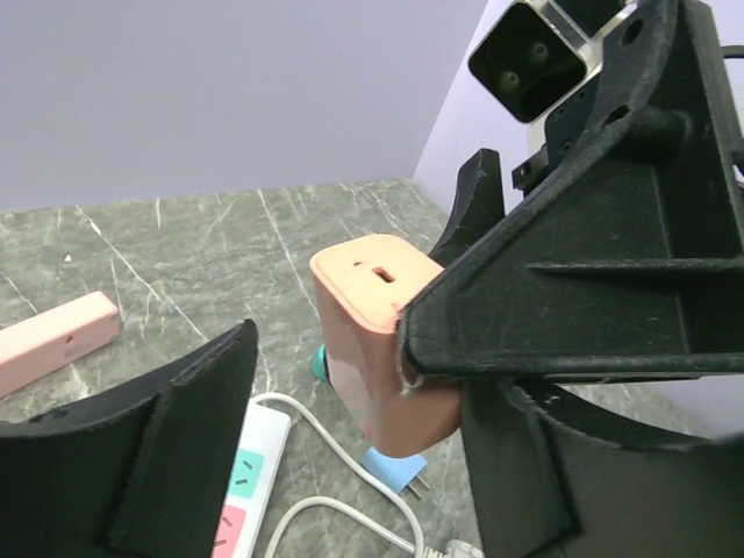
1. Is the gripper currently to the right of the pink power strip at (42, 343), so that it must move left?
Yes.
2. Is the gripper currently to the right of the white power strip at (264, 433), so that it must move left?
Yes.
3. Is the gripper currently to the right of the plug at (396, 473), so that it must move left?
No.
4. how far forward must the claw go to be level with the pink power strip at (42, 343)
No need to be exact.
4in.
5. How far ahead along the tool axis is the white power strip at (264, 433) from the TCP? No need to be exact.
2in.
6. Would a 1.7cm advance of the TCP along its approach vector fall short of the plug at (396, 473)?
Yes.
